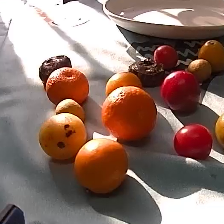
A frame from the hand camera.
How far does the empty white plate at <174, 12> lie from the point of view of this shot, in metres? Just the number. 0.485
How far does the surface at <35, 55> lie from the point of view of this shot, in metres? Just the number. 0.380
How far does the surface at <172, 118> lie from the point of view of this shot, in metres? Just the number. 0.249
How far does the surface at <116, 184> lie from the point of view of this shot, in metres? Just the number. 0.178
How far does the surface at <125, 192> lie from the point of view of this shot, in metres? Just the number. 0.183
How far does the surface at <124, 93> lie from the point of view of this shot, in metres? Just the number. 0.210
